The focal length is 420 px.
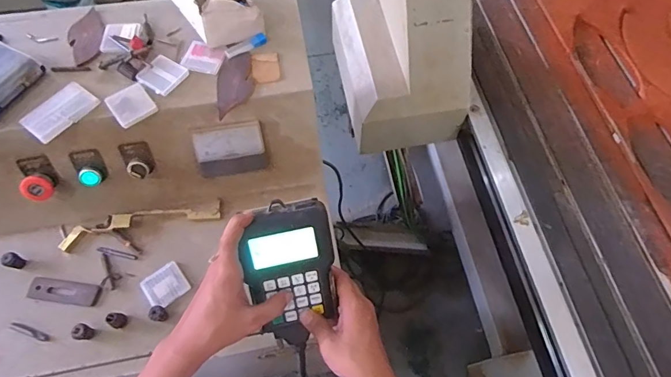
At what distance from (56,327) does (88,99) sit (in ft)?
1.054

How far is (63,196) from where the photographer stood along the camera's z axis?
67.1 cm

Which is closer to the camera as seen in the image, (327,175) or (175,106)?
(175,106)

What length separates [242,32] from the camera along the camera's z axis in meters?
0.626

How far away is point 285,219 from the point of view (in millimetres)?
468

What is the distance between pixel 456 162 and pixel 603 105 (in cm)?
51.9

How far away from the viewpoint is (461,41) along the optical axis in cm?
90.0

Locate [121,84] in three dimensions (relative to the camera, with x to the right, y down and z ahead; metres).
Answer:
(-0.309, -0.152, 0.619)

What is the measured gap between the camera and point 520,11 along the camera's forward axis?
3.802ft

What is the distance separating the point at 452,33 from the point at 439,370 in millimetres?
1084

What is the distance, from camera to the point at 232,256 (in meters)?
0.458

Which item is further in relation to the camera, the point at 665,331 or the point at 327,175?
the point at 327,175

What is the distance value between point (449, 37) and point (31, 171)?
2.603 ft

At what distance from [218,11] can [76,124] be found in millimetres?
250

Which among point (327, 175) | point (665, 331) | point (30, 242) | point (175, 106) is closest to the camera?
point (175, 106)

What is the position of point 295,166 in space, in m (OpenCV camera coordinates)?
(-0.064, -0.038, 0.694)

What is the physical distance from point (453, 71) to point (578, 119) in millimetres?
343

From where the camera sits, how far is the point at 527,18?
1150 millimetres

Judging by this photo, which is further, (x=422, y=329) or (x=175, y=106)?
(x=422, y=329)

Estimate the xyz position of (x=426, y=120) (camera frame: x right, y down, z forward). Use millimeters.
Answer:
(217, -162, 989)

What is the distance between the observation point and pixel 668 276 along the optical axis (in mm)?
835

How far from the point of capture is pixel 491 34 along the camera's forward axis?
3.633 feet

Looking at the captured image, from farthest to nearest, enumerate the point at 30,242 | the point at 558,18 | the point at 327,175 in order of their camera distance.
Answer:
the point at 327,175 > the point at 558,18 > the point at 30,242
